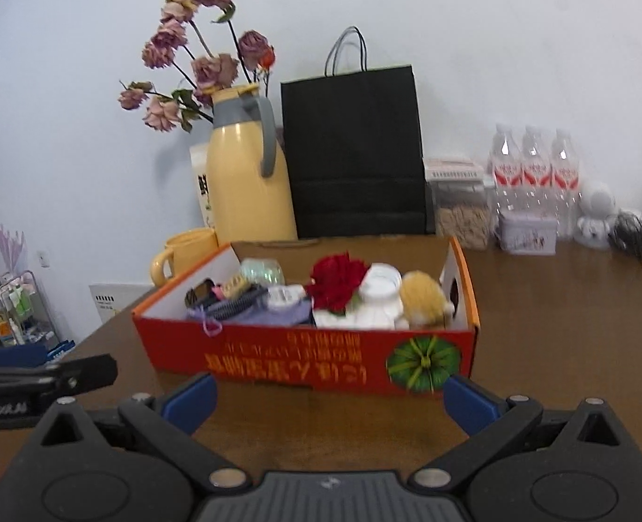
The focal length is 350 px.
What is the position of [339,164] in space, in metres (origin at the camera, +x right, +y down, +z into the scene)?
(0.033, -0.177, 0.624)

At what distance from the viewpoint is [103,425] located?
7.0 cm

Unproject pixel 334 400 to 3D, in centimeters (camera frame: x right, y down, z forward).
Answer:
(1.1, 11.7, 27.7)

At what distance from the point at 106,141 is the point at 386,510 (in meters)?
1.186

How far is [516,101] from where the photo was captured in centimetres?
56.3

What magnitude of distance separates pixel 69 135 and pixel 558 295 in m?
1.443

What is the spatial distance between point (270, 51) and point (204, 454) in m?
0.560

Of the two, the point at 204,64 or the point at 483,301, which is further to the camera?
the point at 204,64

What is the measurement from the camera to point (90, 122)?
0.901 m

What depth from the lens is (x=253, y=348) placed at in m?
0.287

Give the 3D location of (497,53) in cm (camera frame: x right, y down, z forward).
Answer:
(34.2, -42.3, 53.9)

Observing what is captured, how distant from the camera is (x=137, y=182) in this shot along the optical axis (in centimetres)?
92.3

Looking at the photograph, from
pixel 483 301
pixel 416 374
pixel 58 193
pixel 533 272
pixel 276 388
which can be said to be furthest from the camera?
pixel 58 193

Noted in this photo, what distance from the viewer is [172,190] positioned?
2.926 ft

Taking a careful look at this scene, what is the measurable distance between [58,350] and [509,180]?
6.128 ft

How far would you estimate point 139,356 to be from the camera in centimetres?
37.8

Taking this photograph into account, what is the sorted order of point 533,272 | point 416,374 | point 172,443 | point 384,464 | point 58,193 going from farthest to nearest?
point 58,193 → point 533,272 → point 416,374 → point 384,464 → point 172,443

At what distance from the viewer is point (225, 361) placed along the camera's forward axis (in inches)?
12.00

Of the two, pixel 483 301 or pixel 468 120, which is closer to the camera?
pixel 483 301

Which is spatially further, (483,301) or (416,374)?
(483,301)

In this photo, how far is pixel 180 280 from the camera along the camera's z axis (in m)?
0.404

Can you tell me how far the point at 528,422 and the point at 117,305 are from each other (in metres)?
1.361

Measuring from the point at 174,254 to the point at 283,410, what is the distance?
1.241 ft
